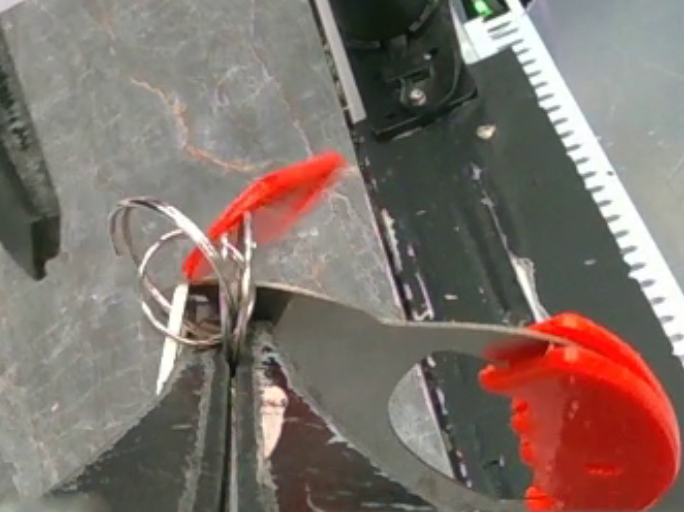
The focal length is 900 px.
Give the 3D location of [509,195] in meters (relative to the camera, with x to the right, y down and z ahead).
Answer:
(0.092, -0.035, 0.515)

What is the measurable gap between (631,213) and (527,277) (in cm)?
6.4

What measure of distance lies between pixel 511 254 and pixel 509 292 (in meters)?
0.023

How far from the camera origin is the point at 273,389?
0.367ft

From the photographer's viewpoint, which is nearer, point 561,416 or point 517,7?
point 561,416

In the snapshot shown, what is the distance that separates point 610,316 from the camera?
0.456 m

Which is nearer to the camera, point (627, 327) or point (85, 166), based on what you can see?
point (627, 327)

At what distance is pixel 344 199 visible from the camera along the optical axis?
0.558 m

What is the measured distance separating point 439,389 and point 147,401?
174mm

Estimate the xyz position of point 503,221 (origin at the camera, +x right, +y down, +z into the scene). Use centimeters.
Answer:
(8.8, -1.9, 50.7)

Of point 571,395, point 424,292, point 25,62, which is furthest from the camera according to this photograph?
point 25,62

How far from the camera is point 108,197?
634 millimetres

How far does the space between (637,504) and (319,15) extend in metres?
0.541

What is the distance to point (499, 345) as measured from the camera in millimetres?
150

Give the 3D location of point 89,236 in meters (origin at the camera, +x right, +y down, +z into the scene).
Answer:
(-0.179, -0.014, 0.617)

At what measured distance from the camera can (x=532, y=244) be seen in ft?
1.619

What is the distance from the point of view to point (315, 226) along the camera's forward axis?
554mm

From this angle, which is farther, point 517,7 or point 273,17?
point 273,17

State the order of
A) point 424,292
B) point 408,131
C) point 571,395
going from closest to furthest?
point 571,395
point 424,292
point 408,131

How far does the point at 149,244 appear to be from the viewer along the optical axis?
58.8 centimetres

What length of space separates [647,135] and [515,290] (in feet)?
0.383

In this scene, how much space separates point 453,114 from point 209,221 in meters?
0.171

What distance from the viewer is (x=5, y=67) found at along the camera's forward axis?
0.096m
